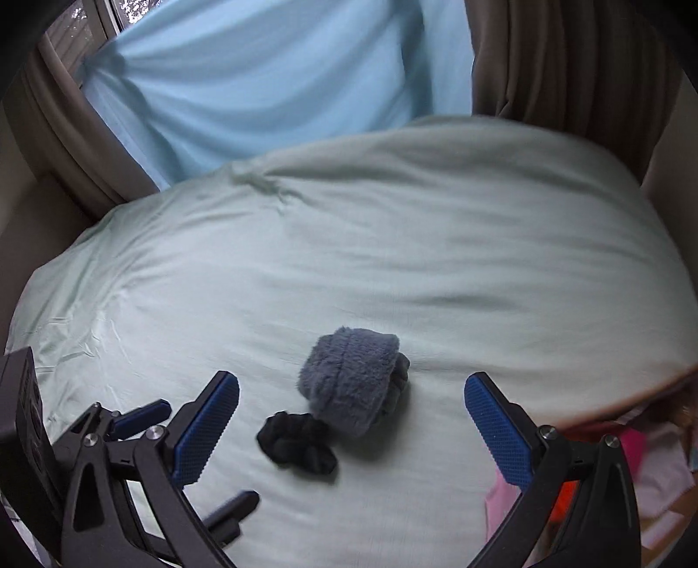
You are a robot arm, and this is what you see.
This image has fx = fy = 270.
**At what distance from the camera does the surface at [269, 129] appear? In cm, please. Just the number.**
69.2

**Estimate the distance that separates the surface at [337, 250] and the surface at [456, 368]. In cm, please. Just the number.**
20.3

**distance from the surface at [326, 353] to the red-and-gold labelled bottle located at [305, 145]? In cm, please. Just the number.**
no red-and-gold labelled bottle in this image

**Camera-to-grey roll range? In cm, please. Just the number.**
18.1

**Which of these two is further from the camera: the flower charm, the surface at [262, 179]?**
not found

